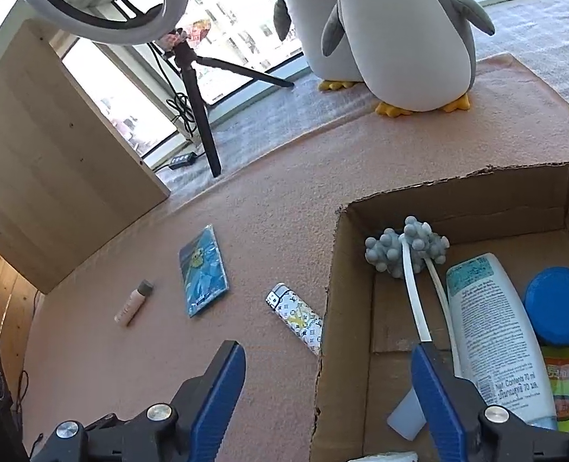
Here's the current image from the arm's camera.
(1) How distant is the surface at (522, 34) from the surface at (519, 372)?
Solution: ~44.6 centimetres
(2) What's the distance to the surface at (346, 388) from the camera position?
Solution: ~18.0 centimetres
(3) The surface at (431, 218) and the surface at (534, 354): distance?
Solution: ~11.1 centimetres
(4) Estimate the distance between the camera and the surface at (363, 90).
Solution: ~40.5 centimetres
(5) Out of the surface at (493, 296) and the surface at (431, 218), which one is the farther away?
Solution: The surface at (431, 218)
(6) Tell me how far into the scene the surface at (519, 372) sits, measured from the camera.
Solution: ~12.5 centimetres
